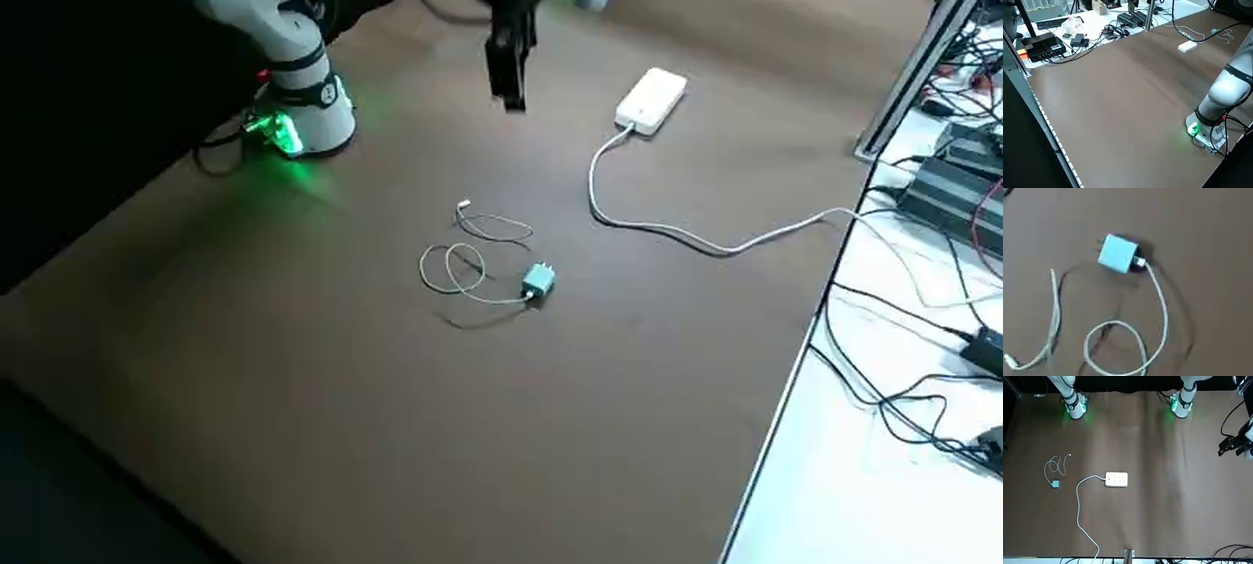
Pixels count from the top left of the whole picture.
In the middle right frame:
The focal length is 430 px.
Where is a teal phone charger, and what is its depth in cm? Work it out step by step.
Location: (1119, 253)
Opposite edges: (1111, 269), (1123, 238)
Size in the image = sqrt((1123 - 1111)^2 + (269 - 238)^2) = 33 px
Actual size ≈ 4.4 cm
Distance = focal length * actual size / size in the image = 430 * 4.4 / 33 = 57.3 cm
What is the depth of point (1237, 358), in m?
0.572
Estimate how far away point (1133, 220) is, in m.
0.589
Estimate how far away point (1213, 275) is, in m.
0.573
